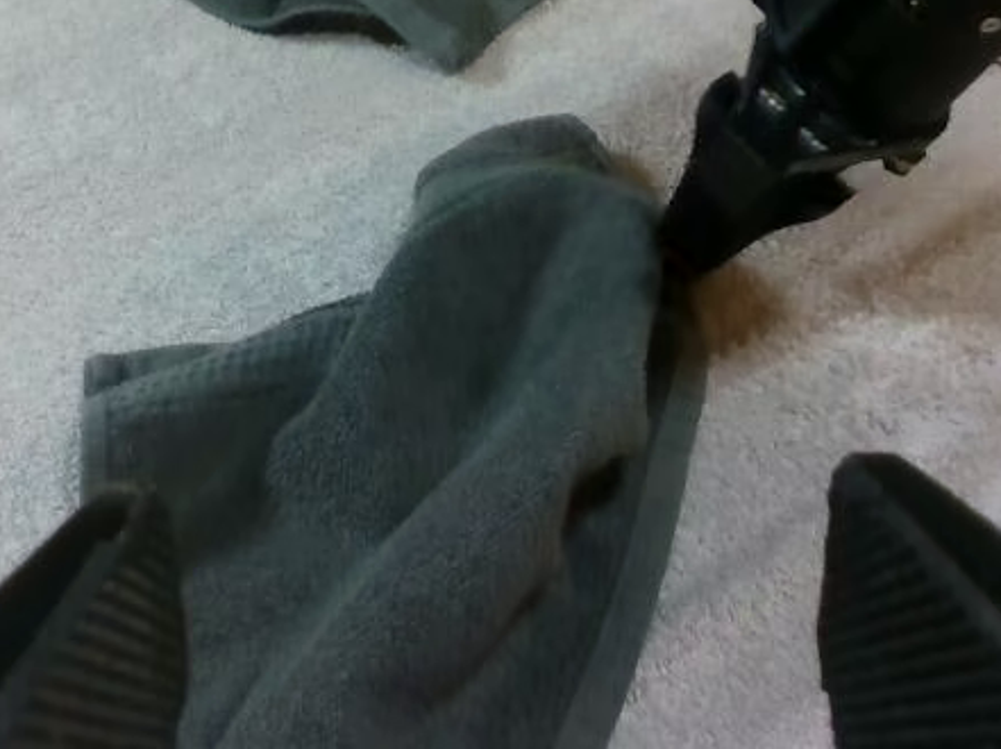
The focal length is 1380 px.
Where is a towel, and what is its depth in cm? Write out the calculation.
Position in the image: (423, 509)
Edges: (85, 432), (691, 432)
Span in pixels = 691 - 85 = 606 px
Real span: about 19.5 cm
Depth = focal length * real span / span in pixels = 1380 * 19.5 / 606 = 44.4 cm
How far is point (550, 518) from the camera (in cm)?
40.9
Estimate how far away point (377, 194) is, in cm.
54.9
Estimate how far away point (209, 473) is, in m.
0.429
